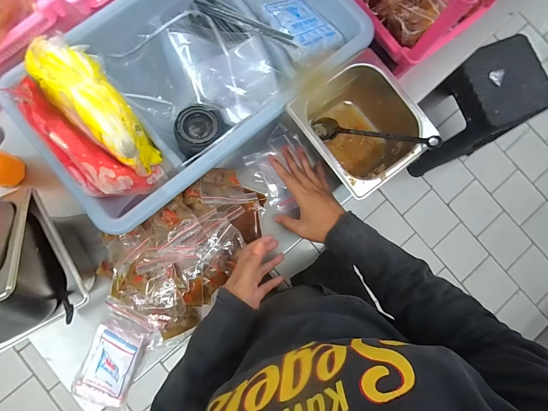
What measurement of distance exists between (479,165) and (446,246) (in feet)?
1.381

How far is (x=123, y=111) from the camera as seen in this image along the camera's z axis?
14.26 inches

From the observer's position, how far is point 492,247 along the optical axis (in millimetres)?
1387

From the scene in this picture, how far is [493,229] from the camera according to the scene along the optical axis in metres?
1.402

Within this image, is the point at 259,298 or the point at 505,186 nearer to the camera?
the point at 259,298

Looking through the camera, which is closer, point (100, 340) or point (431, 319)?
point (431, 319)

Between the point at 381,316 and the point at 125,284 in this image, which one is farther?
the point at 125,284

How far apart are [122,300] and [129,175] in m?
0.195

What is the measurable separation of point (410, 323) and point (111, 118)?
1.443 feet

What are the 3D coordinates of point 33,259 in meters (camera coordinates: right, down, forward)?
(-0.300, 0.067, 0.370)

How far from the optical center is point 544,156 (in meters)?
1.450

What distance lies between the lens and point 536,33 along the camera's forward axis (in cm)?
150.8

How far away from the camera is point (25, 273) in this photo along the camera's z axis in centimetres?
36.0

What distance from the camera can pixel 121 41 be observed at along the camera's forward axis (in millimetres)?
468

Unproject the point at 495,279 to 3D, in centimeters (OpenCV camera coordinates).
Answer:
(101.5, 33.6, 135.7)

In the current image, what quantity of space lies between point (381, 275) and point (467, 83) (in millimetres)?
902

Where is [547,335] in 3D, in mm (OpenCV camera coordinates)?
(1220, 583, 1327)

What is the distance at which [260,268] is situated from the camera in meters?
0.444

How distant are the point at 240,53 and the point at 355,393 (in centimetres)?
49.2

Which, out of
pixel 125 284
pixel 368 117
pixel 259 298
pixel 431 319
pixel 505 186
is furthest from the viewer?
pixel 505 186

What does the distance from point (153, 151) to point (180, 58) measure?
0.505 ft

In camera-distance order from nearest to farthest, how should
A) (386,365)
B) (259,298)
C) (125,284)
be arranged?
(386,365)
(259,298)
(125,284)

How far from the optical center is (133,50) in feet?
1.601
